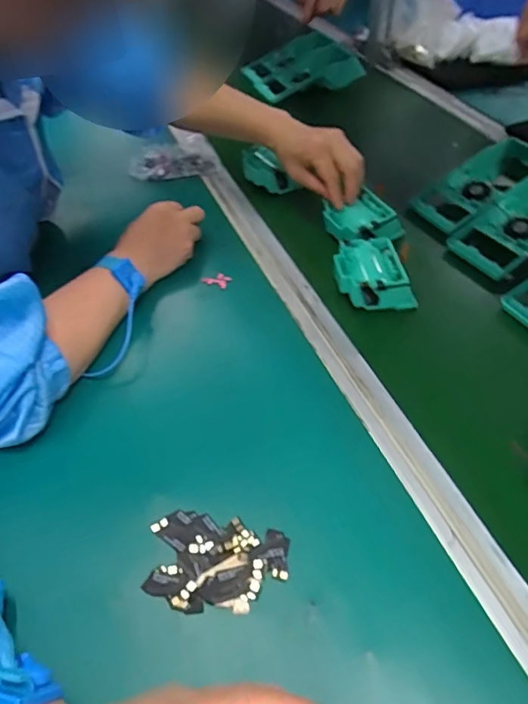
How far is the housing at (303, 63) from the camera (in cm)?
96.4
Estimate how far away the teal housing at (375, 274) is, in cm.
53.9
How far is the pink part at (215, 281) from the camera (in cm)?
56.2
